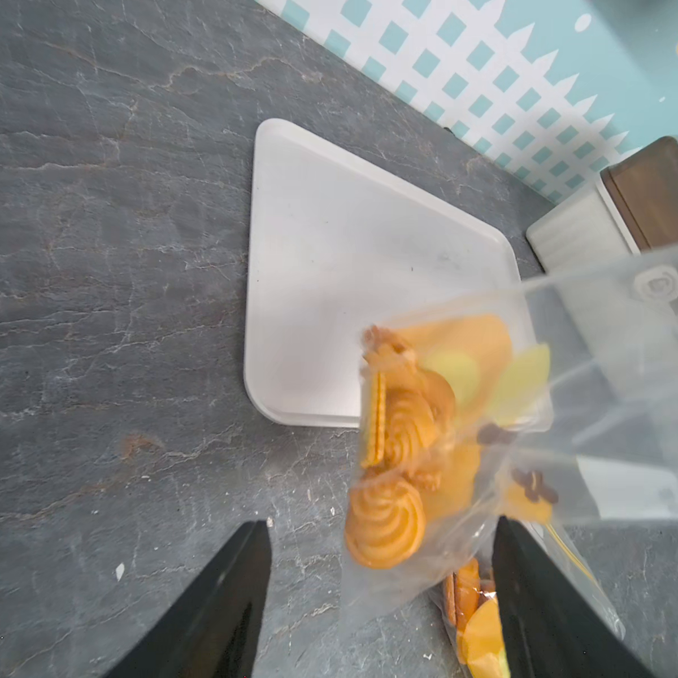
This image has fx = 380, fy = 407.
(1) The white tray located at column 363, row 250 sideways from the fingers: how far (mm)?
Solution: It comes to 14 mm to the left.
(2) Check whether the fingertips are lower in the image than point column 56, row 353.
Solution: Yes.
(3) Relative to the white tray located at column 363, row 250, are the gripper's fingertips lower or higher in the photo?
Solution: The gripper's fingertips are lower in the photo.
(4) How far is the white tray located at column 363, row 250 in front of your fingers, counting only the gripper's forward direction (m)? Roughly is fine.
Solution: It's 0.31 m.
